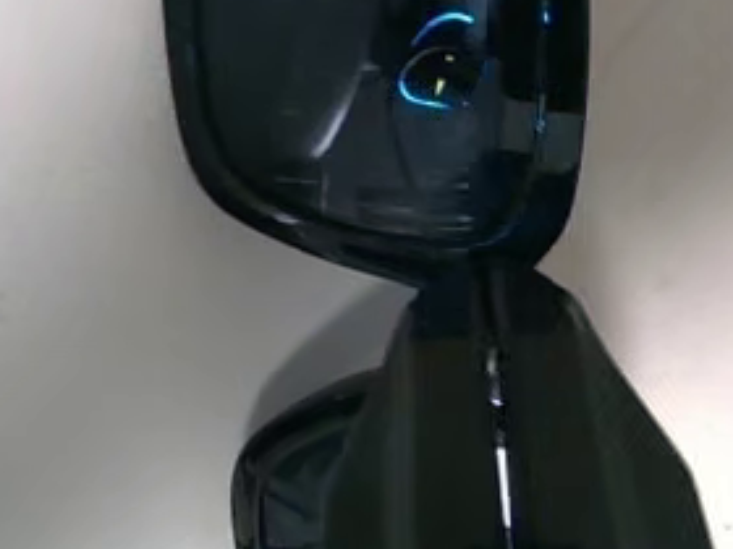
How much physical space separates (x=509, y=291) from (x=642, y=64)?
0.159 feet

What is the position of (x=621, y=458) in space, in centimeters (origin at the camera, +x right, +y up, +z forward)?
(2.3, -1.7, 9.3)

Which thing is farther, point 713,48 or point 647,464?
point 713,48

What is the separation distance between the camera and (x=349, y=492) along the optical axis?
94mm

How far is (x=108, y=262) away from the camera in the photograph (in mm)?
143

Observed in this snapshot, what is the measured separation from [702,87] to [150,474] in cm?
9.9

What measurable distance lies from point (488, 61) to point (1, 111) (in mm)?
63

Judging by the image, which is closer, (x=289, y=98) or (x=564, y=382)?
(x=564, y=382)

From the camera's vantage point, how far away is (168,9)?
13.4cm

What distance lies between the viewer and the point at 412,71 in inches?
5.25

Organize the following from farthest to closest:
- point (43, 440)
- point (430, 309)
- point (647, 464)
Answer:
point (43, 440) → point (430, 309) → point (647, 464)

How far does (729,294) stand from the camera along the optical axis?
16.0 cm

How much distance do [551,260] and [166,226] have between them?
0.185ft

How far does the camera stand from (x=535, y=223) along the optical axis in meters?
0.132

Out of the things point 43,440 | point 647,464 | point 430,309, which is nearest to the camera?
point 647,464

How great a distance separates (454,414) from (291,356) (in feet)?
0.177

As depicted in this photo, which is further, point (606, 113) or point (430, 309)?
point (606, 113)

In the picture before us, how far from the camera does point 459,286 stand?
0.404 ft

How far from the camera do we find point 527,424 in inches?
3.88

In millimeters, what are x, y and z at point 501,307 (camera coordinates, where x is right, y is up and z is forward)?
(16, -4, 118)

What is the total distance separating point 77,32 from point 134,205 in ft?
0.078

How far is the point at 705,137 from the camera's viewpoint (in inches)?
6.00

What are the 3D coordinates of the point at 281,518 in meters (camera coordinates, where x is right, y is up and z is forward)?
(-0.012, -0.035, 0.151)
